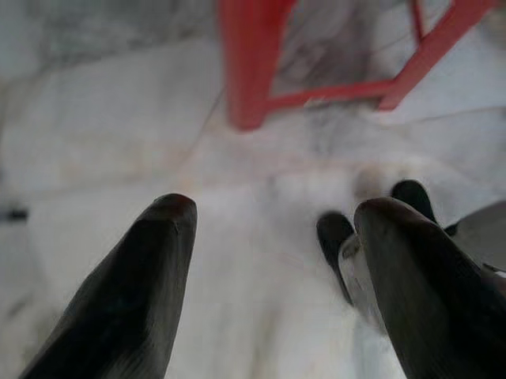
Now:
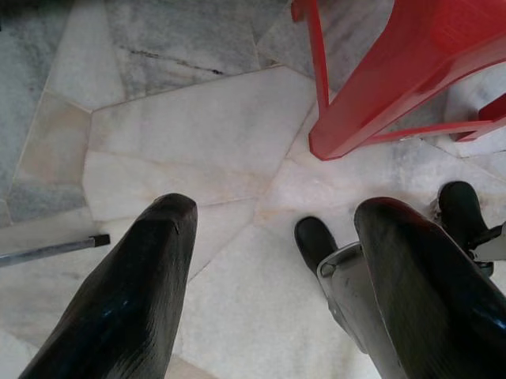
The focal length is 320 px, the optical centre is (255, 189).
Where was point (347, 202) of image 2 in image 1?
[267, 174]
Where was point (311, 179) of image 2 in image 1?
[230, 151]
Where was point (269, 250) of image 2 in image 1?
hidden
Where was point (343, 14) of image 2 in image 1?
out of view
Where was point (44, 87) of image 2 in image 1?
out of view
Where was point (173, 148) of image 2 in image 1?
[92, 120]
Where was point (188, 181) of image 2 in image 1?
[107, 154]
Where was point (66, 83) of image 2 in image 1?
out of view
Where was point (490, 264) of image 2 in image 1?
hidden
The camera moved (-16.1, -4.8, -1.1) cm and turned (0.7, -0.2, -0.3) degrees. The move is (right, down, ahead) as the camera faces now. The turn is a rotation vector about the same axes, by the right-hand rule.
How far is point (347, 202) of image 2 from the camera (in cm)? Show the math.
In image 1: (267, 174)
Lens distortion: small
Corrected for the turn = (267, 174) rotated by (-0.7, 0.2, 0.3) degrees = (268, 178)
Parallax in x = 268 - 347 = -79 px
Pixels from centre = 268 - 255 = 13 px
Depth = (focal length * move right - pixels from centre * move ahead) / parallax = (320 * (-16.1) - 13 * (-1.1)) / (-79) = (-5152 - (-14.3)) / (-79) = -5137.7 / (-79) = 65.0 cm
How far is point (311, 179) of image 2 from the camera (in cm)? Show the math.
In image 1: (230, 151)
Lens distortion: small
Corrected for the turn = (230, 151) rotated by (-0.7, 0.2, 0.3) degrees = (231, 155)
Parallax in x = 231 - 311 = -80 px
Pixels from centre = 231 - 255 = -24 px
Depth = (focal length * move right - pixels from centre * move ahead) / parallax = (320 * (-16.1) - (-24) * (-1.1)) / (-80) = (-5152 - 26.4) / (-80) = -5178.4 / (-80) = 64.7 cm
